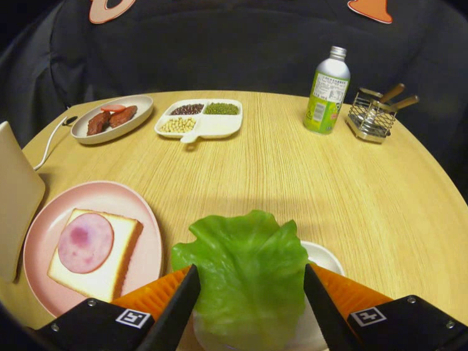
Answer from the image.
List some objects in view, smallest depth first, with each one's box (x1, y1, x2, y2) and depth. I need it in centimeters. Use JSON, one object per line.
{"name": "white bread slice", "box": [48, 209, 142, 302], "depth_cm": 13.5}
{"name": "green white bottle", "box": [304, 46, 350, 134], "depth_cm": 29.5}
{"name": "brown sausage", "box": [87, 112, 111, 136], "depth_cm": 32.4}
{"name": "white divided tray", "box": [154, 98, 243, 144], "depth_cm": 35.4}
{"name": "brown sausage", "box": [109, 105, 137, 128], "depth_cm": 35.5}
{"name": "metal wire basket", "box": [346, 88, 397, 144], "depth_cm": 36.3}
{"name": "white plate", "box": [71, 95, 153, 145], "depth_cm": 41.7}

